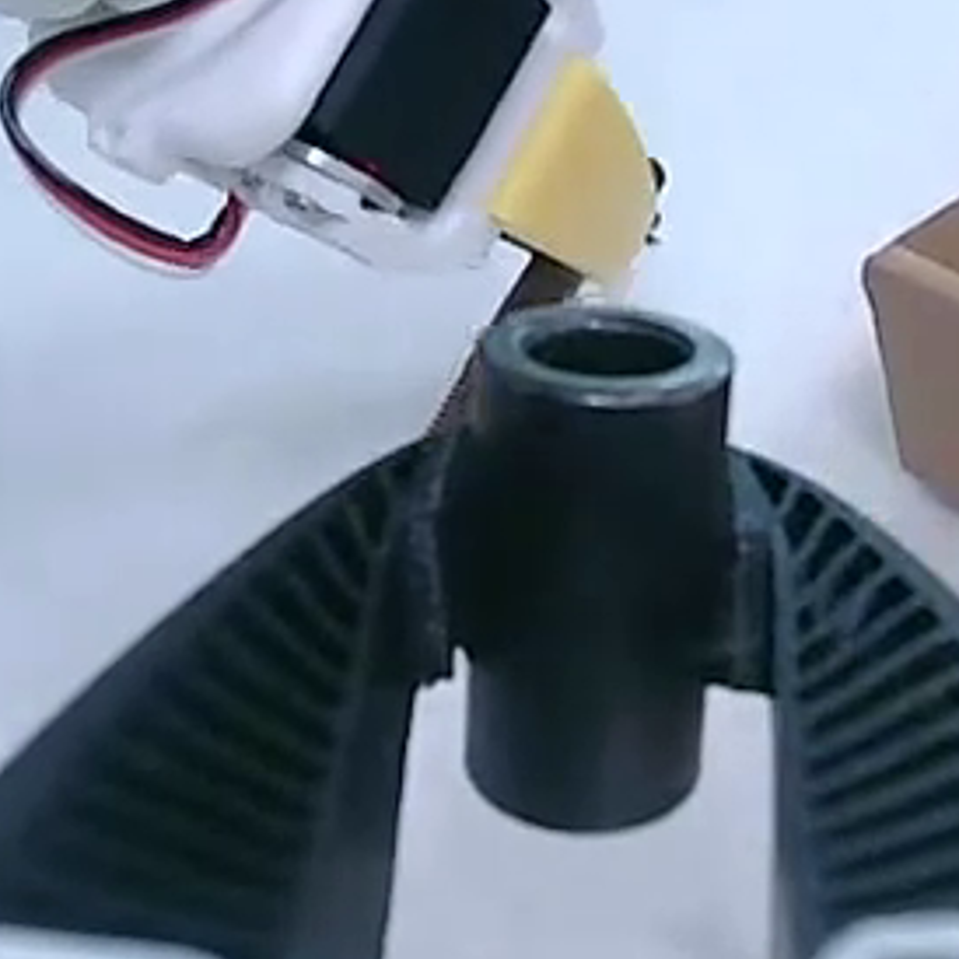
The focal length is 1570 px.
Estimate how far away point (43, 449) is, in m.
0.33
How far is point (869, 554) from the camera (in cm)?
11.2
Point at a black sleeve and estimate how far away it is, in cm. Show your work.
Location: (589, 600)
Edges: (588, 306), (588, 831)
Size in pixels = 831 - 306 = 525 px
Actual size ≈ 4.1 cm
Distance from the camera = focal length * actual size / size in pixels = 1570 * 4.1 / 525 = 12.3 cm
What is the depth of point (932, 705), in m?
0.10
